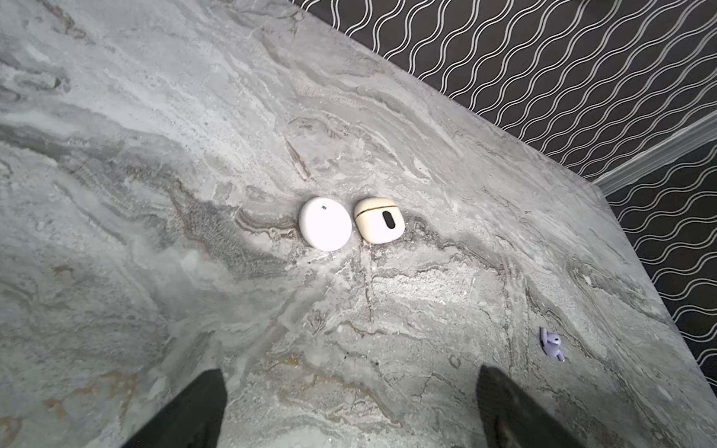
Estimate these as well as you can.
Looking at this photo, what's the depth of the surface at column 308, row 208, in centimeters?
25.6 cm from the camera.
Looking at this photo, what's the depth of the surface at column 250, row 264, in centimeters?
Looks like 22.6 cm.
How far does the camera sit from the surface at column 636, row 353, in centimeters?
I'd estimate 47.0 cm.
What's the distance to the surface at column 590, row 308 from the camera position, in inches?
Looks like 18.3 in.
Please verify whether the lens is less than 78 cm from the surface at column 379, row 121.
yes
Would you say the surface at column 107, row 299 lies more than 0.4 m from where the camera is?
no
